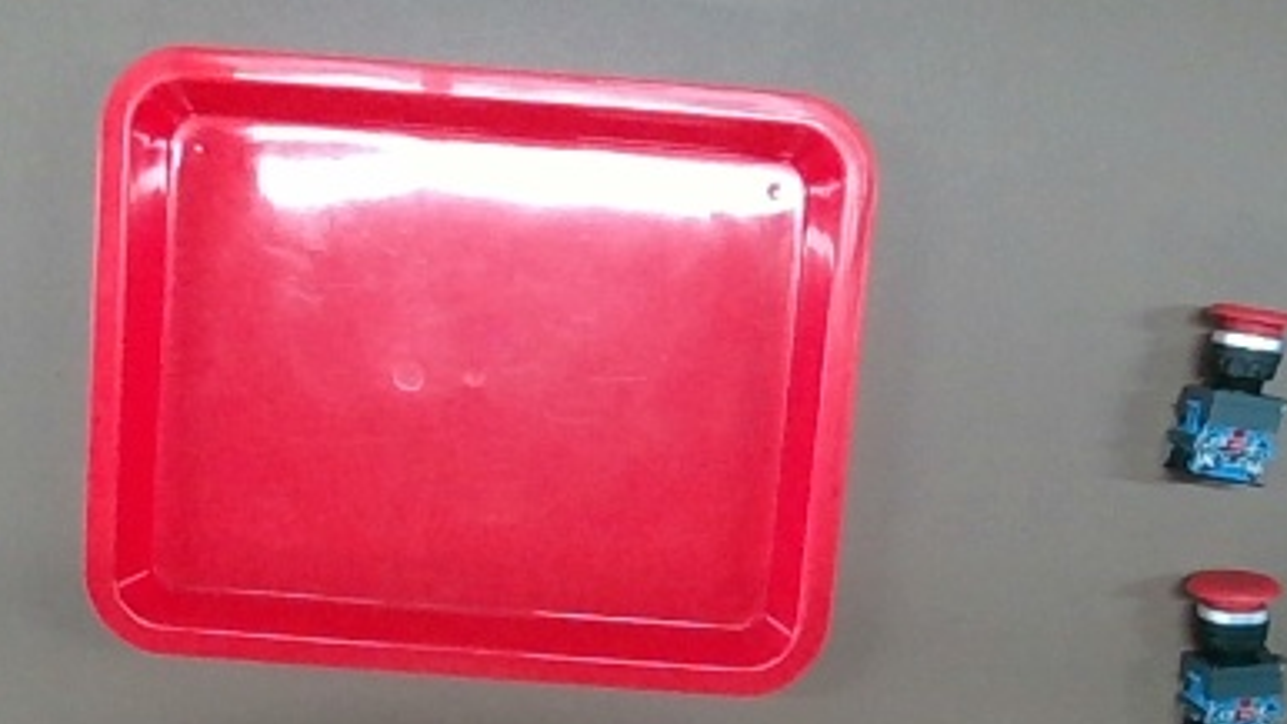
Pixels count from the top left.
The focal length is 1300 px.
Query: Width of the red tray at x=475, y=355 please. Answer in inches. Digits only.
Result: 13.0
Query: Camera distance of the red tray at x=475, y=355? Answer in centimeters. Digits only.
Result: 59.0
